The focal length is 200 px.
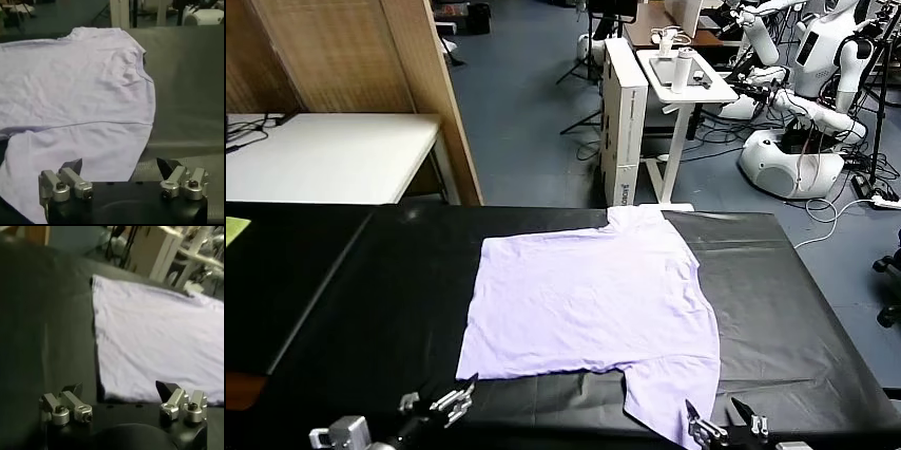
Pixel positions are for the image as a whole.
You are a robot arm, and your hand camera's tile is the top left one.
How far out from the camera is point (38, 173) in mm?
256

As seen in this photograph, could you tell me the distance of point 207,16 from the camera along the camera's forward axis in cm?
245.3

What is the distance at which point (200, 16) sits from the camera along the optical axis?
2.44 meters

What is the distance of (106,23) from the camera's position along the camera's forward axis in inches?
125.00

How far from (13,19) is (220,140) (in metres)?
3.88

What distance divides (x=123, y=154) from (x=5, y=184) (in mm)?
153

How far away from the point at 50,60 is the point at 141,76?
0.768ft

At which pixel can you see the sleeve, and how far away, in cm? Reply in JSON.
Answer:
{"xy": [80, 146], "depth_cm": 28.3}

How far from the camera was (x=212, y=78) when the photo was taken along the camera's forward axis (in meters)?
0.40

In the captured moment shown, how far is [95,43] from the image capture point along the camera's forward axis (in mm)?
561

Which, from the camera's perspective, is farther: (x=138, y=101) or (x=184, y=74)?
(x=184, y=74)

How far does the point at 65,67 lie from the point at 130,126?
243 millimetres

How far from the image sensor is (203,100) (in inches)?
13.86

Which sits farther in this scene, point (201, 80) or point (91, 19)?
point (91, 19)

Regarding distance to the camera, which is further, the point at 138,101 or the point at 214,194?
the point at 138,101

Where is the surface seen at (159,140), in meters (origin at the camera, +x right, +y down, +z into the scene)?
(0.069, 0.041, 0.291)

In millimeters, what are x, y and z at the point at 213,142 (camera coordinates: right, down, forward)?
(144, 43, 282)

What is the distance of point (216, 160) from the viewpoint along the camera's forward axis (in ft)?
0.85
